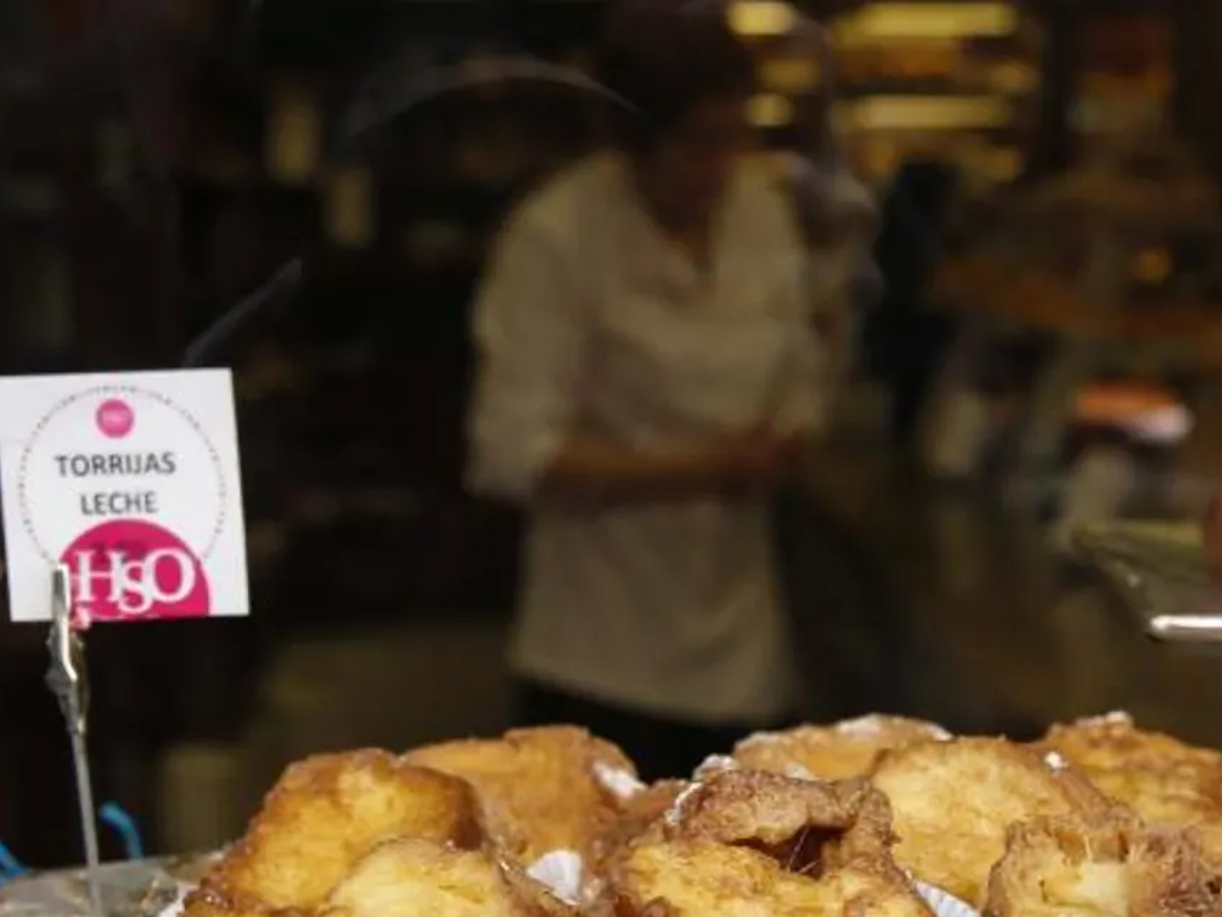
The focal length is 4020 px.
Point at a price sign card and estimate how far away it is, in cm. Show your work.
Pixel: (122, 494)
Edges: (19, 379), (231, 614)
Size in pixels = √((231 - 19)² + (614 - 379)²) = 316 px
Real size ≈ 6.7 cm
Distance from the camera = focal length × real size / size in pixels = 4020 × 6.7 / 316 = 85.2 cm
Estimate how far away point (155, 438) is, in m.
0.86
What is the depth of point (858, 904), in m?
0.82
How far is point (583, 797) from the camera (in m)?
0.96
